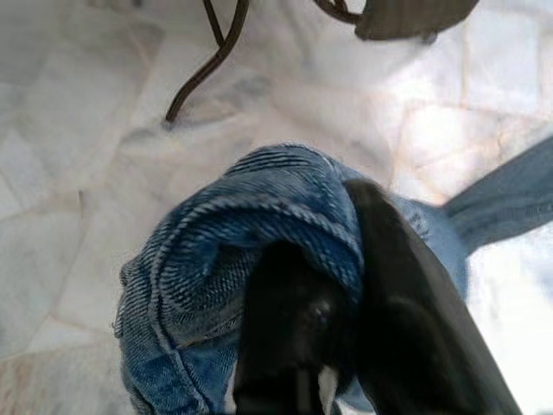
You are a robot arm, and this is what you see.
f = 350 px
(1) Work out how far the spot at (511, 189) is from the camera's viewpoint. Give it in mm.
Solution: 615 millimeters.
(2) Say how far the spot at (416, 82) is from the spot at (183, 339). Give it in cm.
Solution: 76.9 centimeters.
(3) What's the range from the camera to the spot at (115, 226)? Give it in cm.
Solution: 76.3 centimeters.
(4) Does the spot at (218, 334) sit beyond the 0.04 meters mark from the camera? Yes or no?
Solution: Yes.
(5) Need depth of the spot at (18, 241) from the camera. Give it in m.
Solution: 0.789 meters.
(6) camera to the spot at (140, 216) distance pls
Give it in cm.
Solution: 76.0 centimeters.
